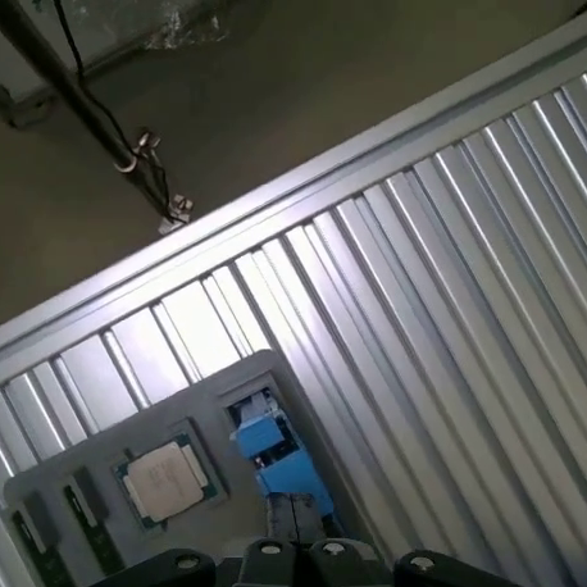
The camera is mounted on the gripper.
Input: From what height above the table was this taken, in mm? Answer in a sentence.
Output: The camera is at 345 millimeters.
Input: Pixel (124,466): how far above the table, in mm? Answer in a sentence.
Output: It's 18 millimeters up.
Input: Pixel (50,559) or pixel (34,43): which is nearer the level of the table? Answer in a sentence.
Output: Pixel (50,559) is lower.
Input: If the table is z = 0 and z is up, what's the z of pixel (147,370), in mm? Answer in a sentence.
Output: It's 0 millimeters up.
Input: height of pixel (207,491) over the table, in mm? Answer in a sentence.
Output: Its height is 20 millimeters.
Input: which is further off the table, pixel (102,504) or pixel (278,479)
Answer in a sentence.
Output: Pixel (278,479) is higher.
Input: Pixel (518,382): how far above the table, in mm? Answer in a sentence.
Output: It's 0 millimeters up.
